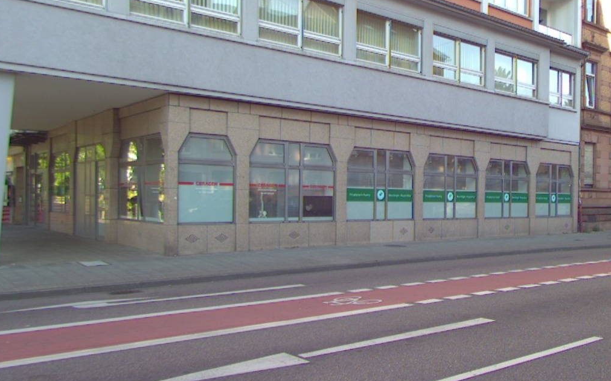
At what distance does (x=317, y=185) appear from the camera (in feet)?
59.9

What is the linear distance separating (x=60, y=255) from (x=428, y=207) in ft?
38.4

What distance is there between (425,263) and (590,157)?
1644 centimetres

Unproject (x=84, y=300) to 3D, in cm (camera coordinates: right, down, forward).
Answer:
(-352, 171, 1017)

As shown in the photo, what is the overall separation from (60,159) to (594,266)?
19.8 metres

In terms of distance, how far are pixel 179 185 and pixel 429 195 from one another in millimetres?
9100

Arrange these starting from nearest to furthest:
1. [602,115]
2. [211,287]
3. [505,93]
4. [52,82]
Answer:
[211,287], [52,82], [505,93], [602,115]

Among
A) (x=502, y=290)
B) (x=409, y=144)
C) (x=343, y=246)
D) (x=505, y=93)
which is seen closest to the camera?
(x=502, y=290)

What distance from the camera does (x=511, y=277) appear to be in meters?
11.9

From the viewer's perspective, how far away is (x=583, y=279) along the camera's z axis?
1134cm

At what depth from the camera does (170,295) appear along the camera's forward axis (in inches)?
416

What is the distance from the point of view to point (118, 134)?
61.4 ft

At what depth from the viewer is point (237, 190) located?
16.6 metres

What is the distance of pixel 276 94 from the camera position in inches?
665

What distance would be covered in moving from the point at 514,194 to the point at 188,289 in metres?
16.5

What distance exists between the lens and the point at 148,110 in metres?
16.7

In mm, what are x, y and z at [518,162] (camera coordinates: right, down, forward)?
(9051, -1162, 24601)

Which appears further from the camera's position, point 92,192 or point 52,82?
point 92,192

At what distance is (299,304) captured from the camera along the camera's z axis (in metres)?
9.22

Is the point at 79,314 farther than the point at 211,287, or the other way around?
the point at 211,287

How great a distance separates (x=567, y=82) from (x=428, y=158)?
986 centimetres

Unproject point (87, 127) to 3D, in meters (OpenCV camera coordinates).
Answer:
(-7.03, -1.98, 20.79)
